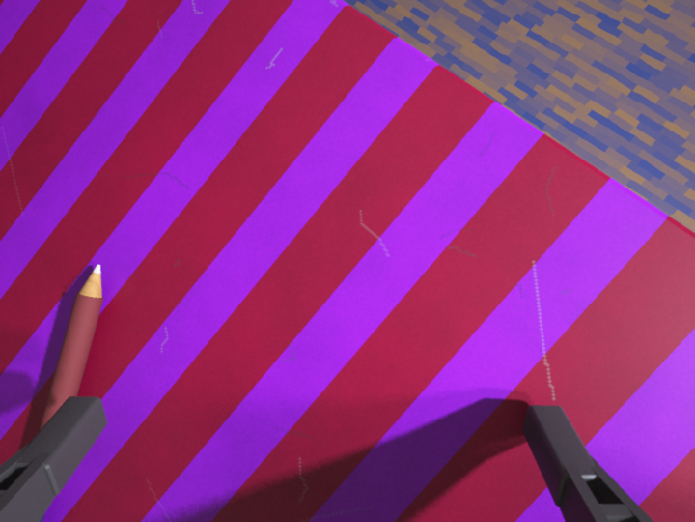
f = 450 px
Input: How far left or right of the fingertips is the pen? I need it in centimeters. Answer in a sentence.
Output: Measured left/right from the fingertips, the pen sits 8.3 cm to the left.
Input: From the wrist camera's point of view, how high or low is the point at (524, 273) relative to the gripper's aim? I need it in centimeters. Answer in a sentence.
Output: In the wrist camera image, the vertical offset of the point at (524, 273) from the gripper's pointing line is 3.0 cm up.
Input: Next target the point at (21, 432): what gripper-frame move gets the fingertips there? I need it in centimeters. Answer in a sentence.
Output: To bring the fingertips to the point at (21, 432), the gripper must move 10.8 cm to the left, 3.8 cm down and 3.0 cm forward.
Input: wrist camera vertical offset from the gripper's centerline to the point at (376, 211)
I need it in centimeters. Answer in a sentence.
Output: In the tool frame, the point at (376, 211)'s up/down displacement from the approach line is 4.1 cm up.
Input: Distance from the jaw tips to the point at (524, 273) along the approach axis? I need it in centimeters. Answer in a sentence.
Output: The axial distance from the jaws to the point at (524, 273) is 2.3 cm.
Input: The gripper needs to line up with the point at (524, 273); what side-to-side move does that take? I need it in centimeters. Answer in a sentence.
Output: The left/right gap between the gripper fingers and the point at (524, 273) measures 5.7 cm to the right.
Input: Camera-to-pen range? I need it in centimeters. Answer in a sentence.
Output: As far as I can tell, the pen is 14.9 cm from the camera.
